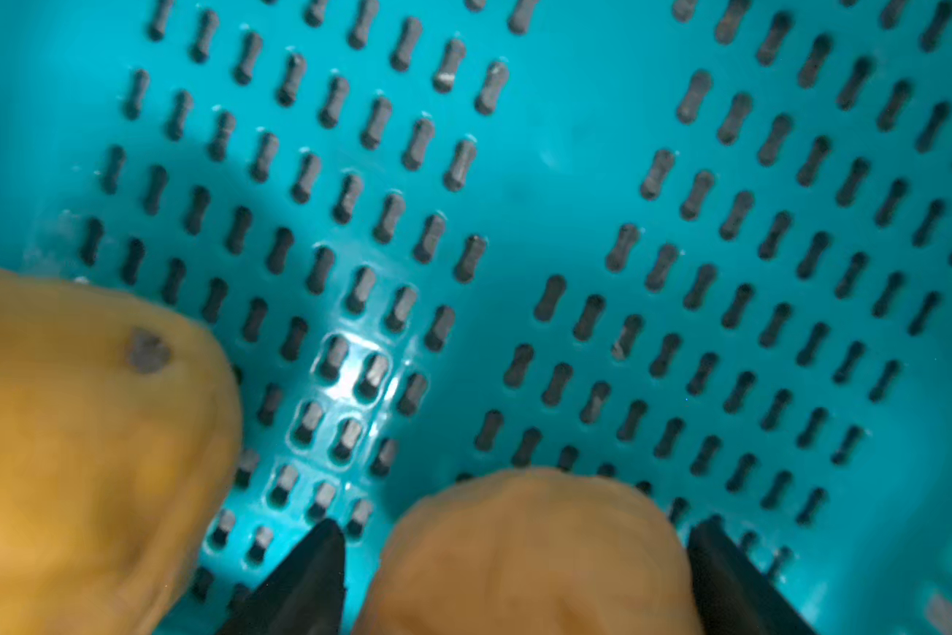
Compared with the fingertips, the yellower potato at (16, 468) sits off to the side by 6.5 centimetres left.
